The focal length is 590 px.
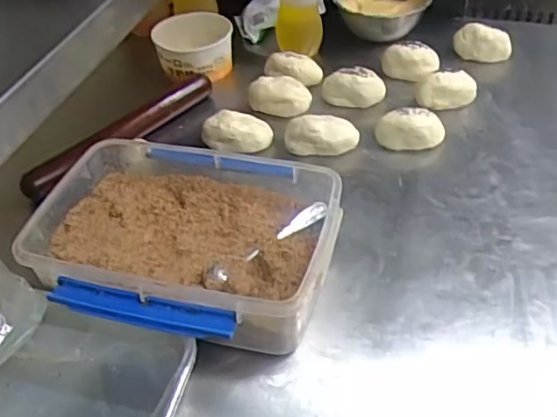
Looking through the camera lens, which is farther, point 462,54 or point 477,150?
point 462,54

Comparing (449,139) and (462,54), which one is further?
(462,54)

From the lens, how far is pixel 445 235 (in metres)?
0.687

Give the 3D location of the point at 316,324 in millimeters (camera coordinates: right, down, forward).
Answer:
(39, 121, 610)

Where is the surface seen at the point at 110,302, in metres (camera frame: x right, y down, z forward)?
(-0.158, 0.089, 0.553)

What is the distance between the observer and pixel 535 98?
884mm

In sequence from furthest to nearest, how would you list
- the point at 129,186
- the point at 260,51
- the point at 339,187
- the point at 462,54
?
the point at 260,51, the point at 462,54, the point at 129,186, the point at 339,187

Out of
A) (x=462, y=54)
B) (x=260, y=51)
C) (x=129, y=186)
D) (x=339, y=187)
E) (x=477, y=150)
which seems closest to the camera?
(x=339, y=187)

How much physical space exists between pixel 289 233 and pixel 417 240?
15.6 cm

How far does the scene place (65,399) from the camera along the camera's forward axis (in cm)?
56.4

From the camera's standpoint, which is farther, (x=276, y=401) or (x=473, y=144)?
(x=473, y=144)

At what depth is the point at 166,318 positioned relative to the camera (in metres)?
0.537

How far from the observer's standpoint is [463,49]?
0.966m

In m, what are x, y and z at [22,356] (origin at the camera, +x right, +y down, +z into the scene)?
(-0.259, 0.150, 0.595)

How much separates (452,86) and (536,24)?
33.2cm

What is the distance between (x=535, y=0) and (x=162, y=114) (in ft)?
2.322

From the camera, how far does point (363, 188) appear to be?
30.20 inches

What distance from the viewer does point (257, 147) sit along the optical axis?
82.3cm

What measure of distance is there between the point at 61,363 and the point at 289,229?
269 millimetres

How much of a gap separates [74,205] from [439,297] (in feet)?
1.384

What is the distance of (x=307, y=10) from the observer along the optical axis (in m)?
1.008

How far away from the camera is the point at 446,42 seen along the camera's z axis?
103.6 cm

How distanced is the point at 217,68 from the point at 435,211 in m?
0.465
